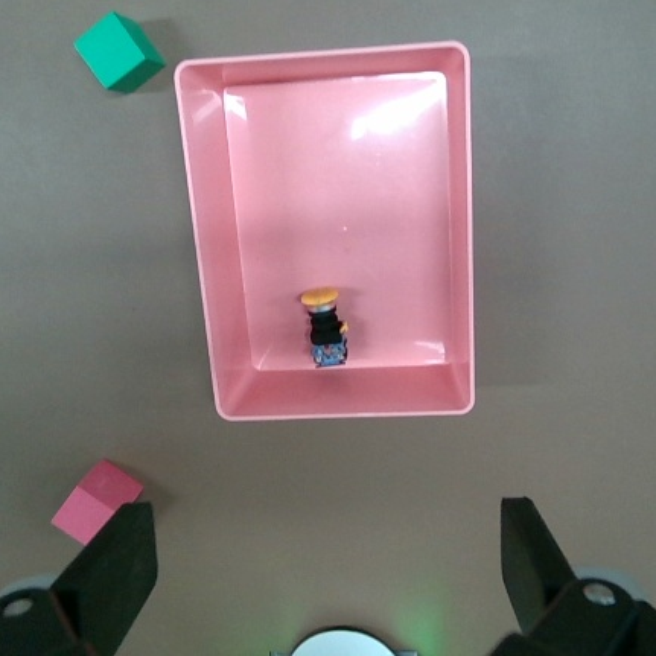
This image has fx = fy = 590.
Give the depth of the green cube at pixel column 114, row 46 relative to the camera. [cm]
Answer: Approximately 52 centimeters.
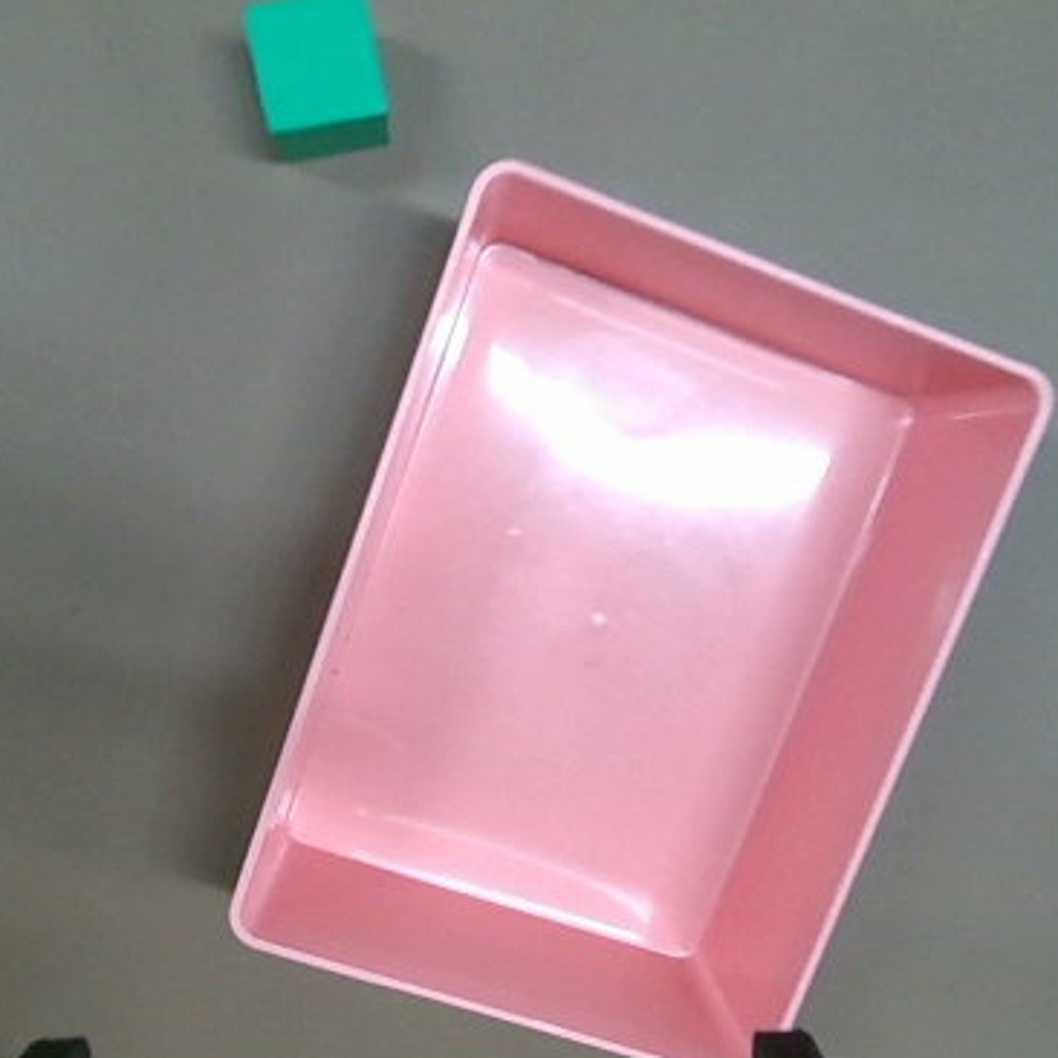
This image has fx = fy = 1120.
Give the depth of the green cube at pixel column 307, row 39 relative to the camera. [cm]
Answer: Approximately 44 centimeters.
